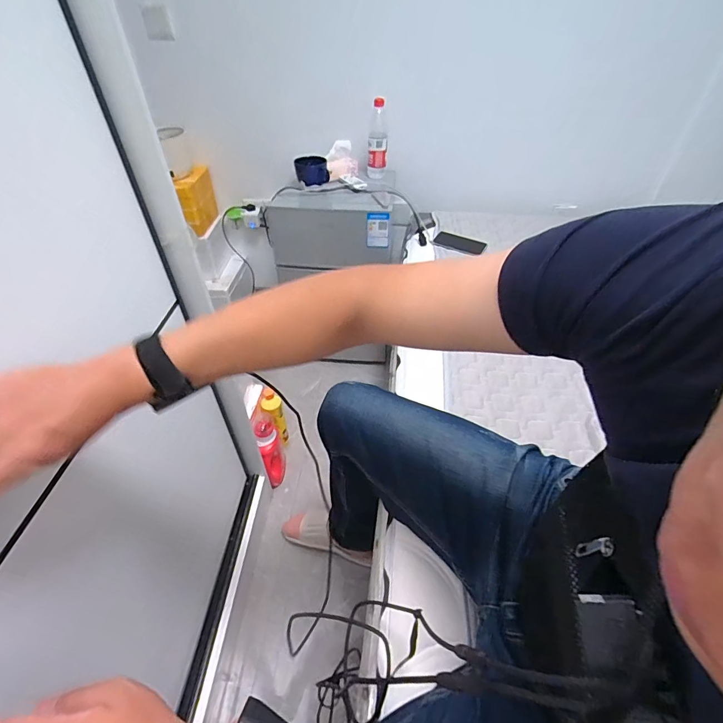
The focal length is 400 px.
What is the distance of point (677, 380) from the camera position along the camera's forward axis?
0.224 meters

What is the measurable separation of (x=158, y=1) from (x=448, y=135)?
966 millimetres

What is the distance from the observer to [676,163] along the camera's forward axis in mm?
1247

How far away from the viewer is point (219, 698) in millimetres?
853

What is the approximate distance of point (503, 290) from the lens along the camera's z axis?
311 millimetres

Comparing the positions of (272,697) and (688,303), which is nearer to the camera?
(688,303)

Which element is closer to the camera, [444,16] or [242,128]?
[444,16]

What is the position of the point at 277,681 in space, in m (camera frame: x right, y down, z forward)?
(-0.189, 0.722, 0.903)

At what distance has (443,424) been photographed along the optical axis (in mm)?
641

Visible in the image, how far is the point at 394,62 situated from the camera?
1.085 metres

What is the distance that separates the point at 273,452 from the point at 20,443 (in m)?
0.867

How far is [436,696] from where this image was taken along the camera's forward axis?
44.5 centimetres

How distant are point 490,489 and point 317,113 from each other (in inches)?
55.35

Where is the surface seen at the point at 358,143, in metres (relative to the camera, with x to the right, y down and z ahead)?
(-0.009, -0.826, 1.517)

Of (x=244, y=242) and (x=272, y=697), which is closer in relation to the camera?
(x=272, y=697)

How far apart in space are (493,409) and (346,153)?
3.431 ft

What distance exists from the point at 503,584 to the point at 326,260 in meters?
1.086

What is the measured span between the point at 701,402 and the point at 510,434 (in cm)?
60.6

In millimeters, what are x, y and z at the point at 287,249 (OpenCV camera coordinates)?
(-244, -369, 1323)

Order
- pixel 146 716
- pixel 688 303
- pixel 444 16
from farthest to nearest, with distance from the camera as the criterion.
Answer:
1. pixel 444 16
2. pixel 146 716
3. pixel 688 303

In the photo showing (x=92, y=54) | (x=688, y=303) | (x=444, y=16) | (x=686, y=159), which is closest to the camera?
(x=688, y=303)

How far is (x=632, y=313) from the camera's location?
9.26 inches

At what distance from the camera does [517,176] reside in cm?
137.9
